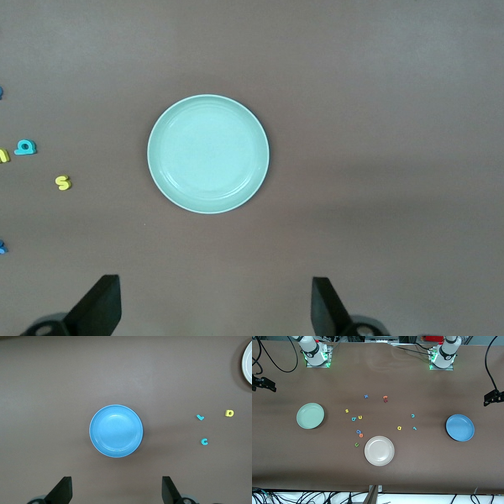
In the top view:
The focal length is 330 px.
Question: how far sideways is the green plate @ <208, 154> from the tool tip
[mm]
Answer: left by 39

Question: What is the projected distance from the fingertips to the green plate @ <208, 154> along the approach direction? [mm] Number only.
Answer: 393

